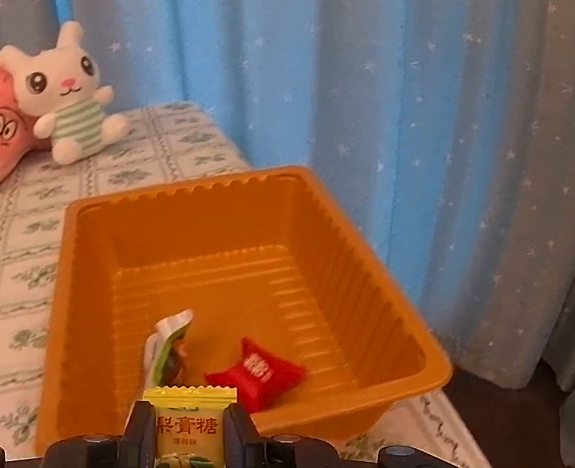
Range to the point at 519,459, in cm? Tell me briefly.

The distance between the lens and the point at 519,459 is 111.0 cm.

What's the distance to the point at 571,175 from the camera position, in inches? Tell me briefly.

The point at 571,175 is at a depth of 38.5 in.

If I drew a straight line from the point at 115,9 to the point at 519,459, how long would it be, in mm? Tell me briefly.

From the point at 115,9 to the point at 519,459 it is 1290 mm.

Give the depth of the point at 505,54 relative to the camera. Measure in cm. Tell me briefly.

Relative to the camera, the point at 505,54 sits at a depth of 94.0 cm.

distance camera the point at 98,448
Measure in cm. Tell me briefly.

Seen from the camera, the point at 98,448 lies at a depth of 8.7 cm.

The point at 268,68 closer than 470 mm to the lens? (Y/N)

N.

